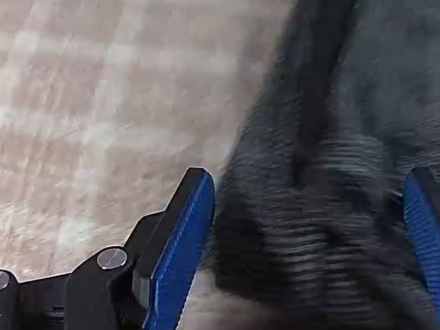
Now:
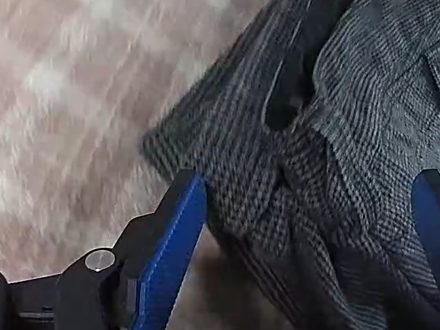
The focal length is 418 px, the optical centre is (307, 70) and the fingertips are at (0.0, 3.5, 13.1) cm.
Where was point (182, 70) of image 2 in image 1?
[210, 158]
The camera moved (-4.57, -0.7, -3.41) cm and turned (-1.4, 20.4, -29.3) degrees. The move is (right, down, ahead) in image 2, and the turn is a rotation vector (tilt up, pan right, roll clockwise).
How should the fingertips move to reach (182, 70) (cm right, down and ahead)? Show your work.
Same point in image 1: (210, 158)
Lens distortion: small
Corrected for the turn = (210, 158) rotated by (1.4, -20.4, 29.3) degrees = (2, 52)
Disparity in x = 2 - 182 = -180 px
Pixels from centre = 2 - 307 = -305 px
Depth = (focal length * move right - pixels from centre * move ahead) / disparity = (418 * (-4.57) - (-305) * (-3.41)) / (-180) = (-1910.26 - 1040.05) / (-180) = -2950.31 / (-180) = 16.4 cm
Right of the camera ≈ -5.1 cm
Down from the camera ≈ 0.0 cm
Offset = (right, down, depth) - fingertips = (-5.1, 0.0, 16.4) - (0.0, 3.5, 13.1) = (-5.1, -3.5, 3.3) cm
If I closed now, would that point be between the fingertips? no
